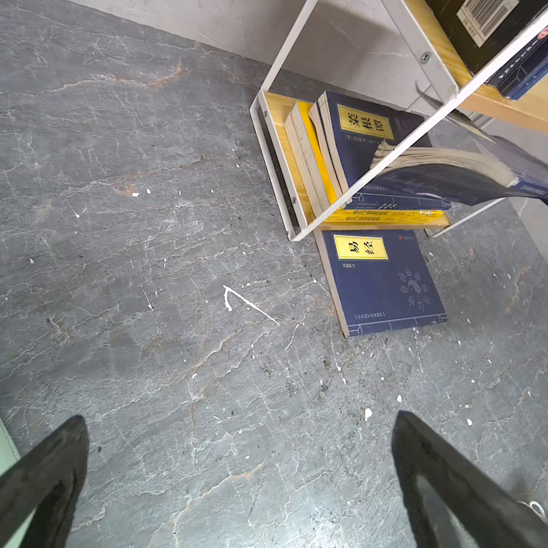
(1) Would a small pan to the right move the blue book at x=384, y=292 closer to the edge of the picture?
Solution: no
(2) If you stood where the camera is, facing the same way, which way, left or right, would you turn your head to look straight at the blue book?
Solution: right
